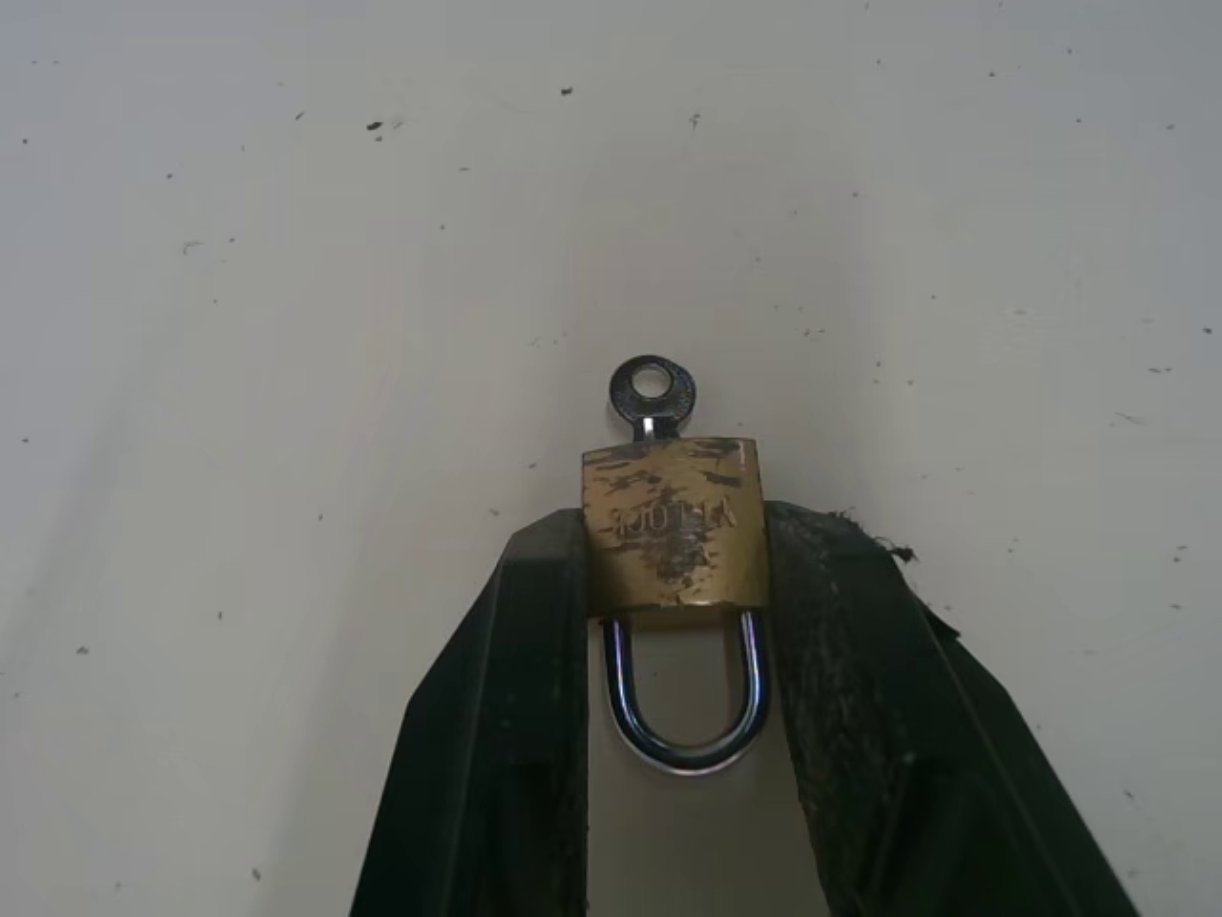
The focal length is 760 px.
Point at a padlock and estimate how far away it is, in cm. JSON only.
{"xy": [676, 535], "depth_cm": 9.1}
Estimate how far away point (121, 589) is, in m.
0.113
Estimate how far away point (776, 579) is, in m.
0.090
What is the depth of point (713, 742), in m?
0.092
